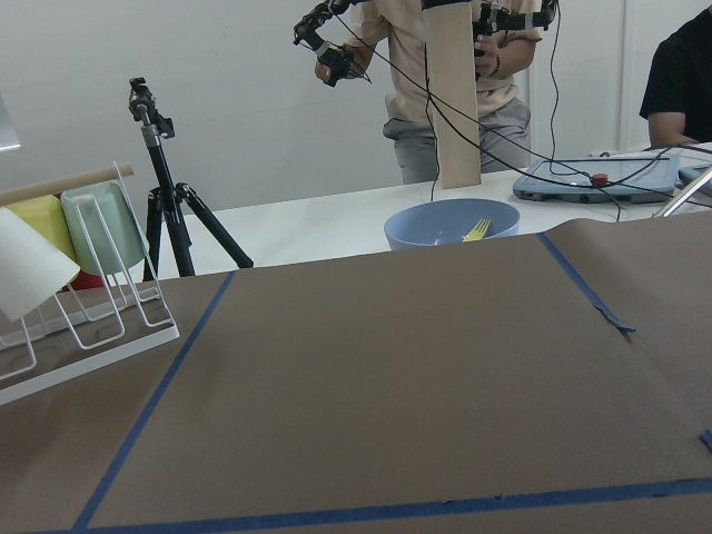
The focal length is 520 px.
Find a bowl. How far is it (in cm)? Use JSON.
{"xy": [436, 223], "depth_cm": 83.4}
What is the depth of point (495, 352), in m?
0.434
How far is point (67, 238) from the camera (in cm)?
53.2
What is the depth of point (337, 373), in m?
0.442
